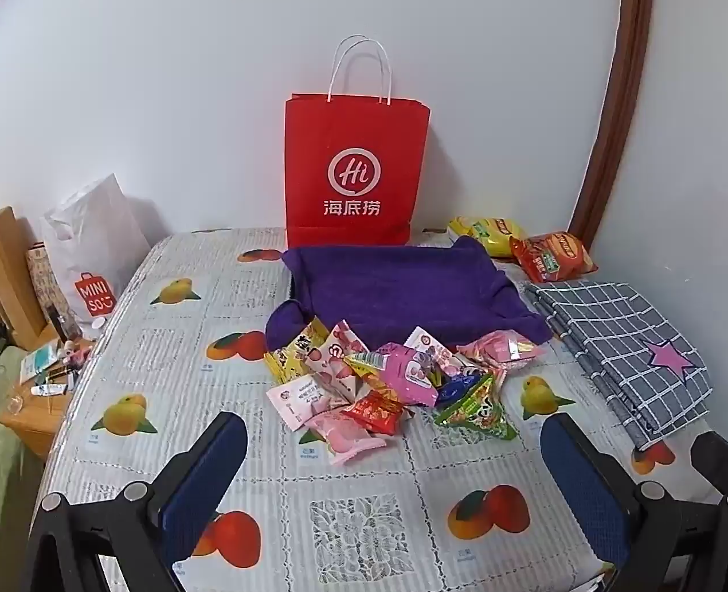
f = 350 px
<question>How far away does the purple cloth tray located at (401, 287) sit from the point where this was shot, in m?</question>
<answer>Approximately 0.558 meters</answer>
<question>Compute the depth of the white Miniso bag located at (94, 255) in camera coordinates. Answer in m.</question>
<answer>Approximately 0.524 meters</answer>
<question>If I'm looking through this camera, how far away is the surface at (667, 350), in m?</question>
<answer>Approximately 0.426 meters</answer>
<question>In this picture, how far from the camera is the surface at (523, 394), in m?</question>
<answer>Approximately 0.389 meters</answer>
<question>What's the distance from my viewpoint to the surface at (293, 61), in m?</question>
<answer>Approximately 0.526 meters</answer>
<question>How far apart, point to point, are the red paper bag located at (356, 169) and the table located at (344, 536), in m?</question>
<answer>Approximately 0.508 meters</answer>
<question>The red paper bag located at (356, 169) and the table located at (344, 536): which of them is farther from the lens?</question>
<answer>The red paper bag</answer>
